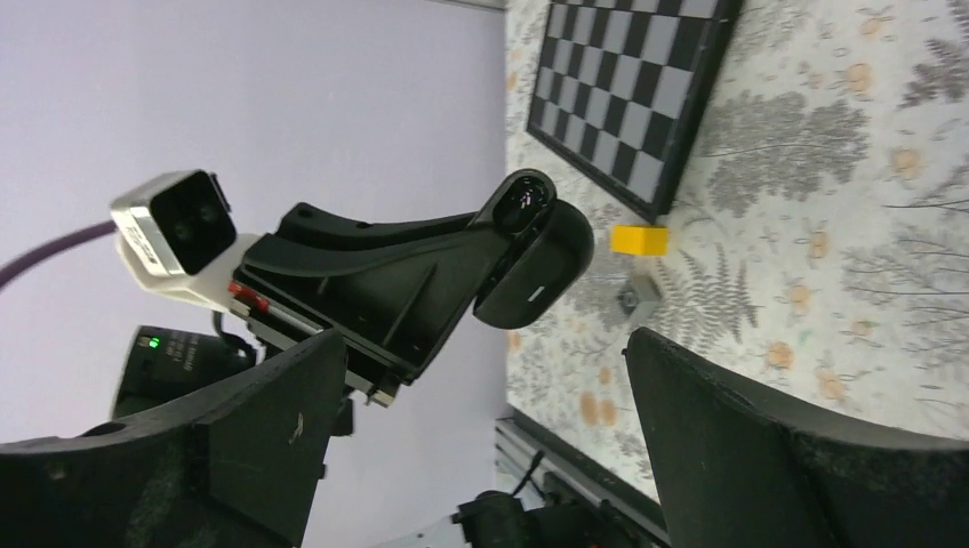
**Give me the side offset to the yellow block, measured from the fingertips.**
13.1 centimeters to the right to line up with the yellow block.

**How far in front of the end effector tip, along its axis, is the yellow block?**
22.5 centimeters.

